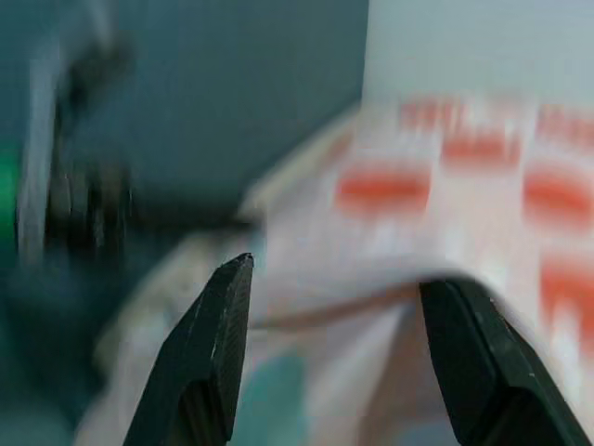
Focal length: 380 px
What is the depth value of the surface at (516, 430) (mm)? No need to be exact.
Answer: 66 millimetres
Is the surface at (216, 413) more than 200 millimetres from where the picture was taken? Return a boolean.
Answer: False
depth from camera for the surface at (36, 191)
In mm, please. No need to be exact.
Answer: 167 millimetres
